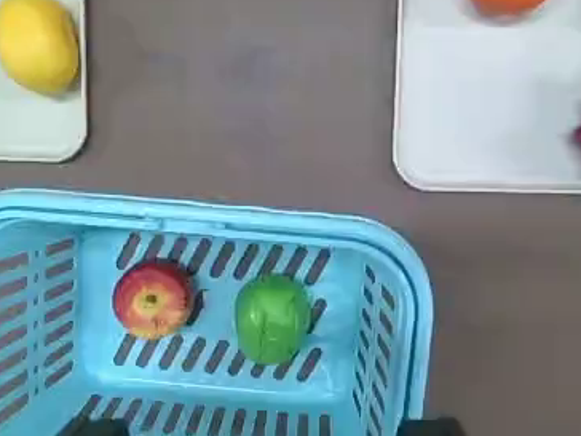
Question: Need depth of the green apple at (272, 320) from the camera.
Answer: 49.8 centimetres

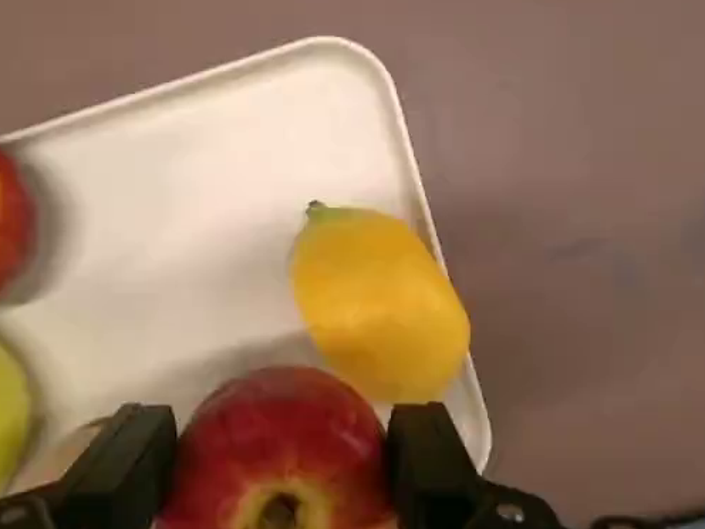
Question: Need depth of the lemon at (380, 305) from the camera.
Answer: 20.2 centimetres

